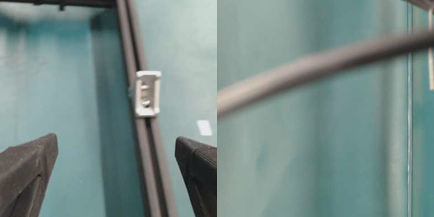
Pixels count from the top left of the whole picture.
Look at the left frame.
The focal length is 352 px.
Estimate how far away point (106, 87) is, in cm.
36.1
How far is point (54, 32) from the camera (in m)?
0.400
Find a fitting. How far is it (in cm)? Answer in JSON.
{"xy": [148, 93], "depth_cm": 30.8}
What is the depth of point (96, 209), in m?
0.282
